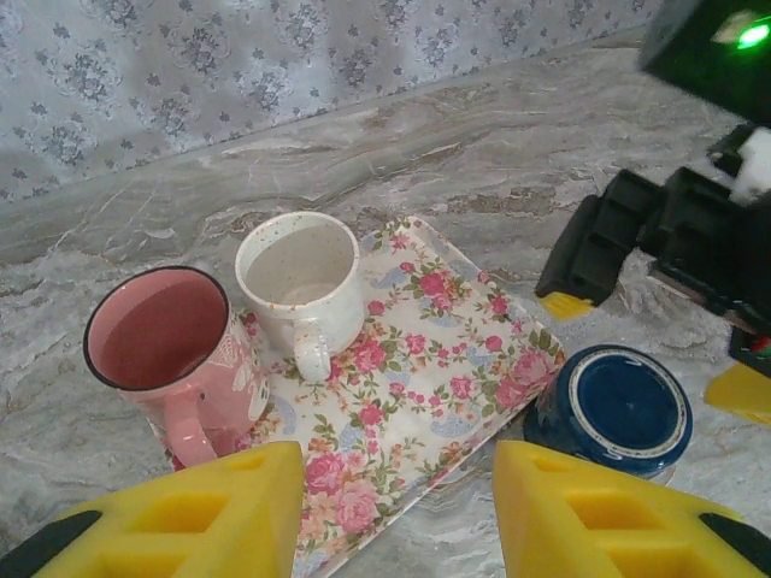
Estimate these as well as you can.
Figure out the distance from the fingertips to the blue mug @ (x=612, y=410). Answer in inches.
The gap is 9.4 inches.
Under 20 inches from my fingertips to the pink mug @ (x=169, y=349)?
yes
tcp to the white speckled mug @ (x=301, y=283) along the approach axis, how far
Answer in inches.
That'd be 12.2 inches.
Left or right: which way must the jaws travel to line up with the white speckled mug @ (x=301, y=283)?
The answer is left.
